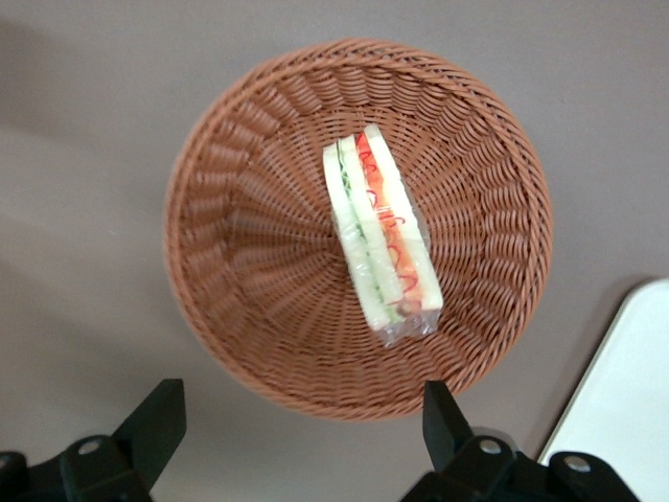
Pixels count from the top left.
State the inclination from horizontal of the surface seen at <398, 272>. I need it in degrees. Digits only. 38
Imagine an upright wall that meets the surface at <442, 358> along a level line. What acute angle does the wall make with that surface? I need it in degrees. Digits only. 31
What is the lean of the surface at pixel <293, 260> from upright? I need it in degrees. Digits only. 87
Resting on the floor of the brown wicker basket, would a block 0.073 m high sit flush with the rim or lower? No.
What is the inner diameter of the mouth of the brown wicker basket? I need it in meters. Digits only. 0.274
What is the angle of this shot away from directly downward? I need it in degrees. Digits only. 13
